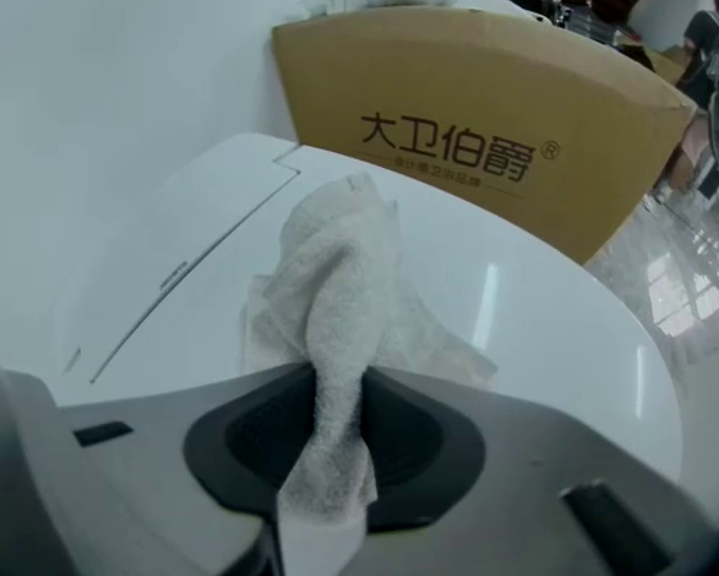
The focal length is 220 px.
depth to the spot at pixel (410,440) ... 7.3 cm.
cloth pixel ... (340,272)
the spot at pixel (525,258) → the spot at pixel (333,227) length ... 16.0 cm.
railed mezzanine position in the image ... No railed mezzanine visible.
